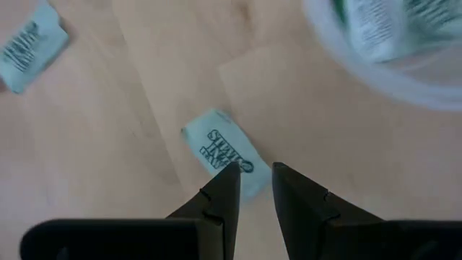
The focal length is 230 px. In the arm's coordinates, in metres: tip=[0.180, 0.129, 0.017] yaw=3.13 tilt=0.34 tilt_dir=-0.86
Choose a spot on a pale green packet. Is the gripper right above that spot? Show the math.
Pale green packet: at (31, 50)
Where the gripper would land: (261, 159)
Offset right in the image ≈ -0.155 m
Offset up in the image ≈ 0.067 m
Image right, in the arm's axes = (cos(yaw), sin(yaw)) = (cos(3.13), sin(3.13)) = (-1.000, 0.012)
Image up, in the arm's axes = (-sin(yaw), cos(yaw)) = (-0.012, -1.000)
Move = offset right × image right + offset up × image up = -0.155 × (-1.000, 0.012) + 0.067 × (-0.012, -1.000) = (0.154, -0.069) m
Target = tip + move = (0.180, 0.129) + (0.154, -0.069) = (0.334, 0.060) m
Length of the move = √(0.154² + (-0.069)²) = 0.169 m
Lined up (within 0.02 m)? 0.169 ≥ 0.02, so no
